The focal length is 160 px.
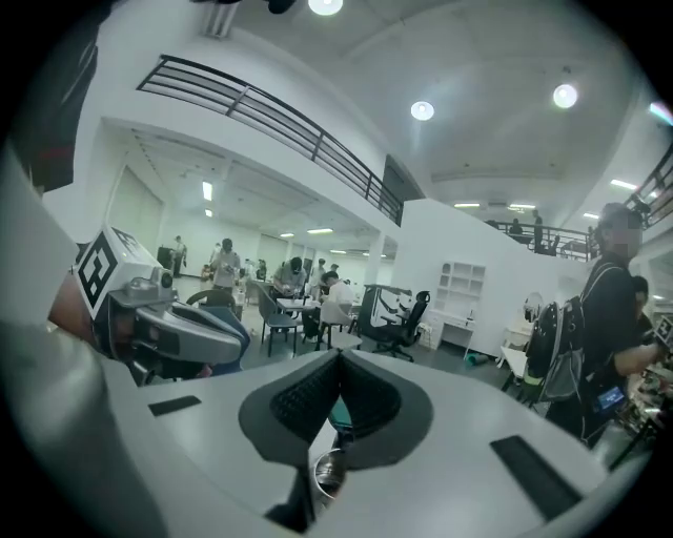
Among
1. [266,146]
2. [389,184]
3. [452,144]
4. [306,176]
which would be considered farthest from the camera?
[389,184]

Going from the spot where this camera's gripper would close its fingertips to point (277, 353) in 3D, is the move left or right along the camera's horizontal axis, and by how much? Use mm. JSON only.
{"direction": "left", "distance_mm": 843}

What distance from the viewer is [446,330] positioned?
137.11 inches

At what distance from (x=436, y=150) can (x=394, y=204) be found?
3.06 meters

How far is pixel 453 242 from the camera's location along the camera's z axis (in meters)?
3.62

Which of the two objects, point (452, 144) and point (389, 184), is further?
point (389, 184)

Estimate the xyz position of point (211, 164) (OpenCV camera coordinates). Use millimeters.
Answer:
(-2460, -2118, 2234)

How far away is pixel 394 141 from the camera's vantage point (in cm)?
438.2

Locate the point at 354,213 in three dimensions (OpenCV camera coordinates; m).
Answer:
(0.352, -1.305, 3.341)

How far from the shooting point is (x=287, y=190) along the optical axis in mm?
3169

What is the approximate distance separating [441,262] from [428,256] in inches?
15.27

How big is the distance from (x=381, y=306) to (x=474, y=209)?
28.444 feet

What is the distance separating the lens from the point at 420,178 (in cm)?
583.0

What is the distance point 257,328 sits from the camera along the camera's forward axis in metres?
2.58

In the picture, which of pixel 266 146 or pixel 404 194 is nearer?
pixel 266 146

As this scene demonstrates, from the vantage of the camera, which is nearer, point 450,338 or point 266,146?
point 266,146

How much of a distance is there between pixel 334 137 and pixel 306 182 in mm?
1786

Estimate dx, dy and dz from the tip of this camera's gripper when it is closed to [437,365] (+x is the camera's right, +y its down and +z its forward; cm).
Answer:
(183.4, 164.1, 231.0)

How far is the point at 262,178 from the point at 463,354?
19.286 ft

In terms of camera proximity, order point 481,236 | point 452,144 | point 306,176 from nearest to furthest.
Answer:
point 306,176 → point 481,236 → point 452,144

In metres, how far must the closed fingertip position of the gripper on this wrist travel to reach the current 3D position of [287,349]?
2.43

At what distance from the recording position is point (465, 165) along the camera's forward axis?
476.3 cm

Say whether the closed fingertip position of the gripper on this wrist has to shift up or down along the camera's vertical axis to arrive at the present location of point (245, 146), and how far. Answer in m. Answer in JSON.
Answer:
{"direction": "up", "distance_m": 1.882}

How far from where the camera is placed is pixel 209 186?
8.386 feet

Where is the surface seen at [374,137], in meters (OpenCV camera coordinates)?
(1.104, -4.181, 3.931)

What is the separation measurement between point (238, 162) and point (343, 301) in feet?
9.89

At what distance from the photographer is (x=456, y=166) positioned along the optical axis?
16.494ft
